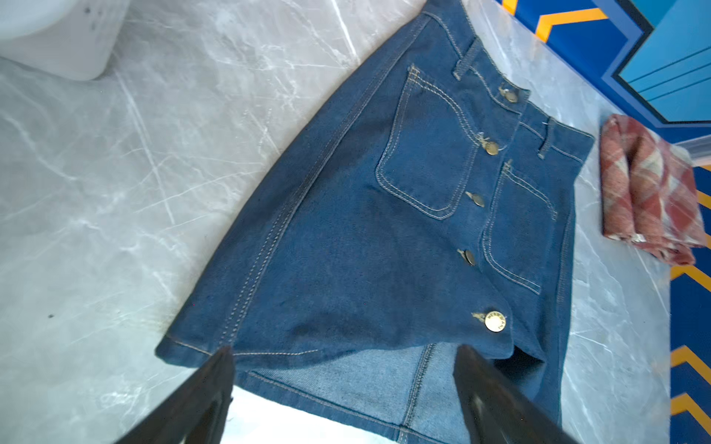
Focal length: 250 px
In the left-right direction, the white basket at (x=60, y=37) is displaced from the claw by 15.0 cm to the left.
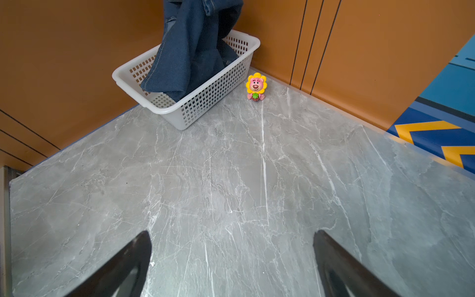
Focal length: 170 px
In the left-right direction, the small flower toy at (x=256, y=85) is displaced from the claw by 7.1 cm to the right.
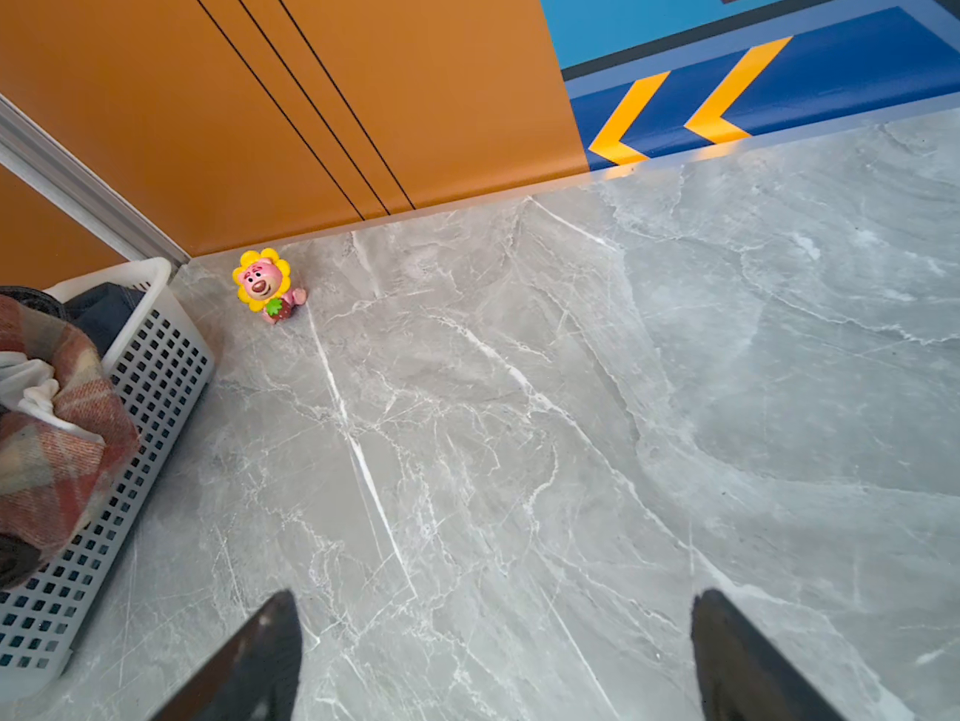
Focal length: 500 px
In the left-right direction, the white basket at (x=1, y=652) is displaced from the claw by 32.3 cm to the left.
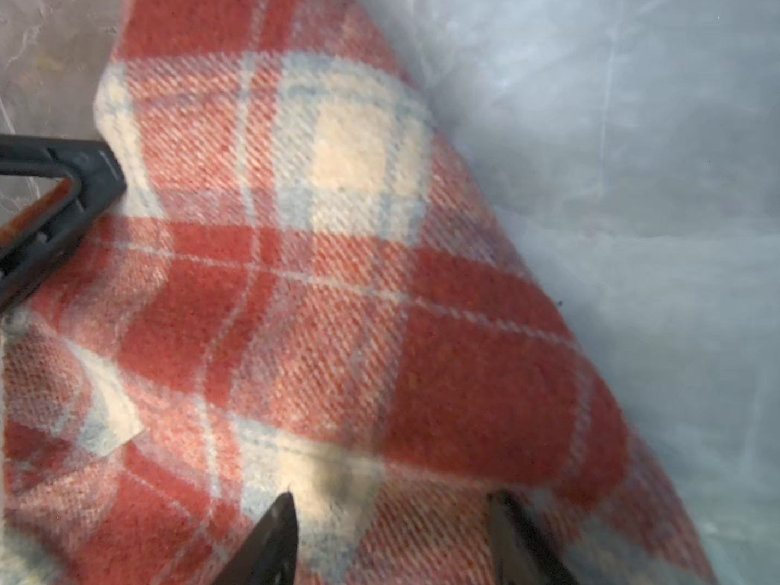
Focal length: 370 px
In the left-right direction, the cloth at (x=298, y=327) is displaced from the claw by 2.5 cm to the left.
